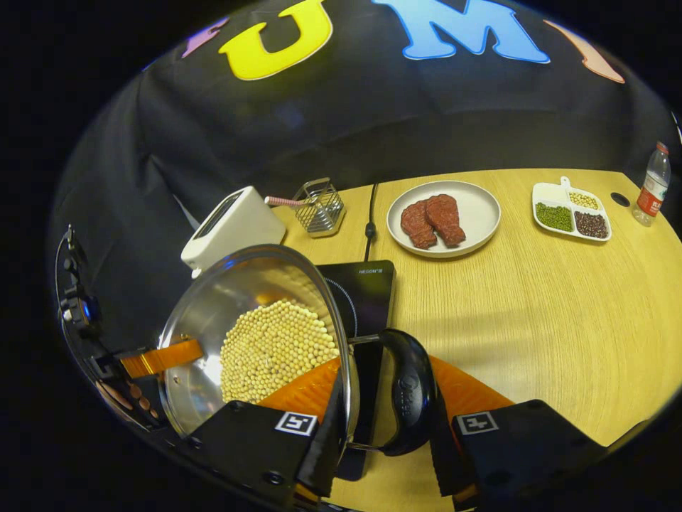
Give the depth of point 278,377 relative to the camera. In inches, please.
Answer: Approximately 7.0in.
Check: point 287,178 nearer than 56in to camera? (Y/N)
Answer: Y
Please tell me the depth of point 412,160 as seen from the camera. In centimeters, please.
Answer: Around 50.2cm.
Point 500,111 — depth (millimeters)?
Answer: Around 316mm.
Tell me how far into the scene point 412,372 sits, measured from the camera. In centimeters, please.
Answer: Around 8.7cm.
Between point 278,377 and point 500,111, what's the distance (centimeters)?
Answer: Approximately 65.1cm.
